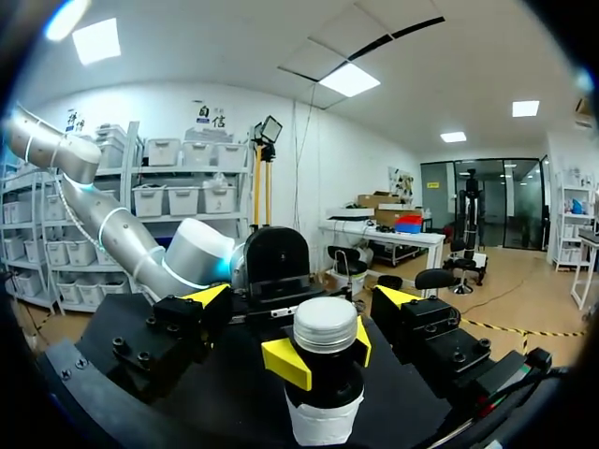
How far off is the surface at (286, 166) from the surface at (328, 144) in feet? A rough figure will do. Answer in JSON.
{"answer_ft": 3}

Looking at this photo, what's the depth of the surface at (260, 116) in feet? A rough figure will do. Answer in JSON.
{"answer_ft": 7}

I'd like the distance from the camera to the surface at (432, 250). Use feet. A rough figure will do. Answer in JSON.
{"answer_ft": 5}

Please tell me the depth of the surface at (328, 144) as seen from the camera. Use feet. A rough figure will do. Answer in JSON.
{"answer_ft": 9}

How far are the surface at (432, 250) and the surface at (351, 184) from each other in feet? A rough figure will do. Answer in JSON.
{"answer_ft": 7}

